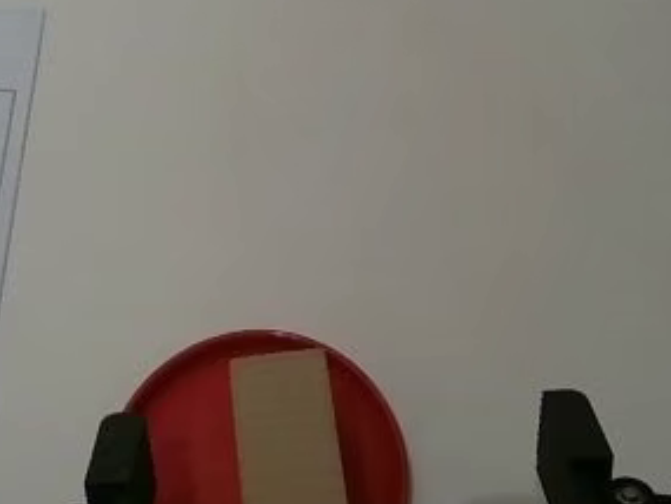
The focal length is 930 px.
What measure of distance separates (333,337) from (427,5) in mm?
102

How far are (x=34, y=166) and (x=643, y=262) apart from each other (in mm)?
161

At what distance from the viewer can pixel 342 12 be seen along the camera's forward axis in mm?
263

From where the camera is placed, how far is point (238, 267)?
236mm

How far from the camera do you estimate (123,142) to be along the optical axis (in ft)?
0.82

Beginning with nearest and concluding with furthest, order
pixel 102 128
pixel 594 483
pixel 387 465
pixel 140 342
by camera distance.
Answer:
1. pixel 594 483
2. pixel 387 465
3. pixel 140 342
4. pixel 102 128

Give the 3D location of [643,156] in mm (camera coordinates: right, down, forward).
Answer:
(82, -26, 248)

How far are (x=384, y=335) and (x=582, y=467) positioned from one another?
2.93 inches

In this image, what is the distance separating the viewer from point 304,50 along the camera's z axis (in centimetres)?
25.9

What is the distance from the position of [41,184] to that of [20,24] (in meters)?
0.05

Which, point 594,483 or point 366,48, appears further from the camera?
point 366,48

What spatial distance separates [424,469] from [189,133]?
10.7 cm

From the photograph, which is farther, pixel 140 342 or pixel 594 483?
pixel 140 342

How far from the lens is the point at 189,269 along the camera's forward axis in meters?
0.24

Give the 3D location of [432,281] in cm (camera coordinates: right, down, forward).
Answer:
(2.4, 0.7, 23.5)

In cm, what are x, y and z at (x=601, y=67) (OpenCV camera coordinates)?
(7.4, -5.2, 25.7)

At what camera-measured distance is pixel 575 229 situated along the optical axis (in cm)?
24.1

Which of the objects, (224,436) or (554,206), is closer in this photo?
(224,436)

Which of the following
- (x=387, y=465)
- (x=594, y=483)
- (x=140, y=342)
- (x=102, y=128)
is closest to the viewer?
(x=594, y=483)

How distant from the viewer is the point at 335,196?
0.800 feet

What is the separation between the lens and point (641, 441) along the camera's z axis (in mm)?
220

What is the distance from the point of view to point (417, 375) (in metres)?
0.23

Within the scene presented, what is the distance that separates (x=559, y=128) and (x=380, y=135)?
4.9 cm
